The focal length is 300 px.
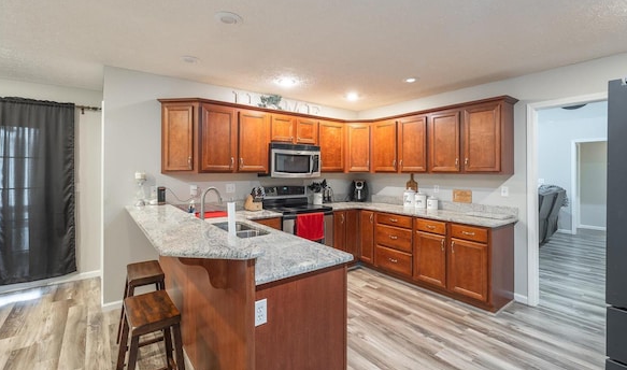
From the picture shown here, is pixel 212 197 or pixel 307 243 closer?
pixel 307 243

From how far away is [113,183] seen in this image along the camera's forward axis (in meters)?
3.18

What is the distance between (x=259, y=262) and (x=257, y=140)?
2559mm

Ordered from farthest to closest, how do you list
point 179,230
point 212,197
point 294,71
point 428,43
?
1. point 212,197
2. point 294,71
3. point 428,43
4. point 179,230

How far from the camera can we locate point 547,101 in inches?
123

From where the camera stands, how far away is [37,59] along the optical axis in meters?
2.98

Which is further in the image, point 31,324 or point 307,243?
point 31,324

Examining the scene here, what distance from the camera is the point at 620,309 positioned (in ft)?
3.94

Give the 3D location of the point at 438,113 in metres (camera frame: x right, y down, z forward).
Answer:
(1.59, -0.91, 3.78)

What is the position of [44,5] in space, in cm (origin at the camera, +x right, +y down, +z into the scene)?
(-181, -121, 203)

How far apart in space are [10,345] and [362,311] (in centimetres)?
307

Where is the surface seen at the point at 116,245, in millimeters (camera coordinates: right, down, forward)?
(-2102, 650, 3216)

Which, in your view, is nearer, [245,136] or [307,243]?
[307,243]

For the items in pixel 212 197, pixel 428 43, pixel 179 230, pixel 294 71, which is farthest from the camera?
pixel 212 197

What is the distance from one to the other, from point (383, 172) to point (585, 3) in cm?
287

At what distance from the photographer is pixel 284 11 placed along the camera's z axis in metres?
2.04

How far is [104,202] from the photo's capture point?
3.13 m

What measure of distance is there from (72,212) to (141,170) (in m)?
1.39

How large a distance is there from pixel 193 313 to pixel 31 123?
336cm

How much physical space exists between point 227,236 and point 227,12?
5.06 feet

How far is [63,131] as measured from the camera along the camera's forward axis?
380 centimetres

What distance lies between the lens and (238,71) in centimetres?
328

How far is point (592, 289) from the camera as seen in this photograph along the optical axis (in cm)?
357
